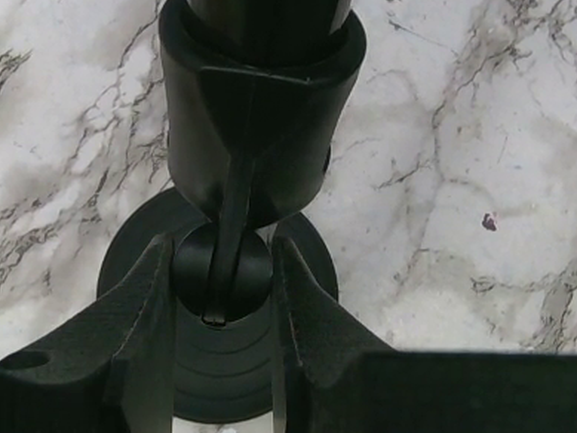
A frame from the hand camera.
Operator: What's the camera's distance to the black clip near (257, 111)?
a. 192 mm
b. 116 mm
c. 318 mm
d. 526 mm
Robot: b
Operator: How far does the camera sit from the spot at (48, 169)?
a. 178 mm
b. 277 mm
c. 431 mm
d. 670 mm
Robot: b
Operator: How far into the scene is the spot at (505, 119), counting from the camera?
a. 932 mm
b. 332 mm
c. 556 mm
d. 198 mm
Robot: b
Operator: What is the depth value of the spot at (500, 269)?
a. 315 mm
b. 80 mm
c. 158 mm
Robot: a
